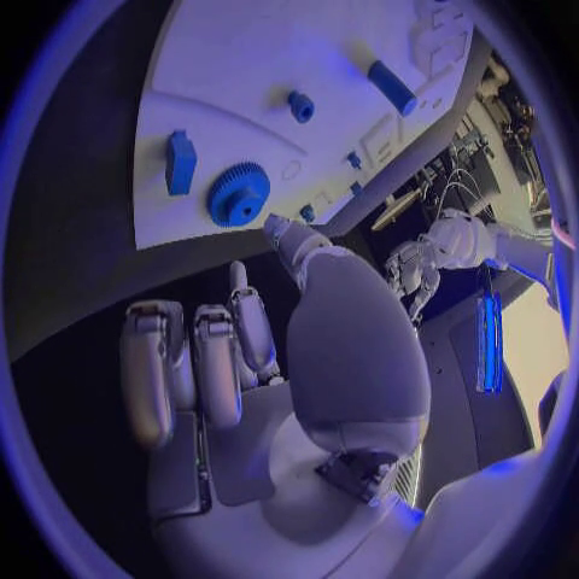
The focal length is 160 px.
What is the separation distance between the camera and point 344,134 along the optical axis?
0.14 m

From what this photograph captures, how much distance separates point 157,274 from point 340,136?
24.5 centimetres

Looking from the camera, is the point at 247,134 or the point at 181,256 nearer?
the point at 247,134

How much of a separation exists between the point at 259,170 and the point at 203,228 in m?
0.08

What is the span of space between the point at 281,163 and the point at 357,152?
0.428 feet

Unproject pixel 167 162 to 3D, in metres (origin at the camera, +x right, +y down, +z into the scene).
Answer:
(-0.068, -0.059, 0.068)

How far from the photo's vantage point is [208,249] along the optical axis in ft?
0.63

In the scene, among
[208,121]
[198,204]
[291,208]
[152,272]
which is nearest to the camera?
[208,121]

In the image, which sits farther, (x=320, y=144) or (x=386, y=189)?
(x=386, y=189)

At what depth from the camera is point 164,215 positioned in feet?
0.35

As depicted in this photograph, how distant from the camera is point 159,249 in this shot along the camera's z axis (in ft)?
0.45

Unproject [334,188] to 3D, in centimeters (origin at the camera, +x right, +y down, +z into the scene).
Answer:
(8.6, -14.0, 25.3)

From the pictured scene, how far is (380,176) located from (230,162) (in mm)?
374

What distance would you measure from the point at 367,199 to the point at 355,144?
0.32 m

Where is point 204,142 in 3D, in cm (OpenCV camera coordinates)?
(-5.1, -7.4, 7.9)

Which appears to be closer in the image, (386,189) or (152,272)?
(152,272)

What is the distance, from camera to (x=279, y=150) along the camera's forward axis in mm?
117

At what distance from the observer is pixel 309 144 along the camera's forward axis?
0.13 metres

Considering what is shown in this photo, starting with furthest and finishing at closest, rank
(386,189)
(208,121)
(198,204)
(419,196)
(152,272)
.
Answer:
(419,196) → (386,189) → (152,272) → (198,204) → (208,121)

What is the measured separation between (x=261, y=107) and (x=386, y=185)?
0.51 meters

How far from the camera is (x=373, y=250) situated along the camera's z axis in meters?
2.35

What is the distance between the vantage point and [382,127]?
0.14 metres

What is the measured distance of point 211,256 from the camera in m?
0.21
